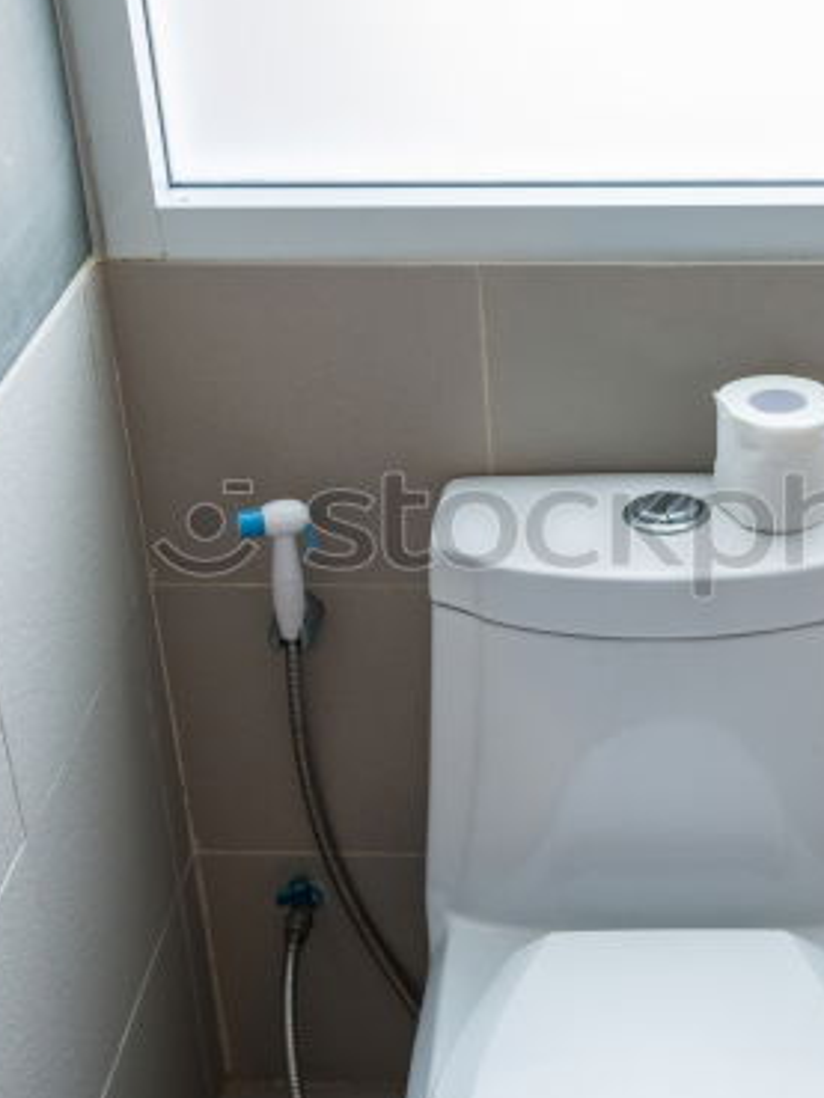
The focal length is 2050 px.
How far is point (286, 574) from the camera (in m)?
1.710
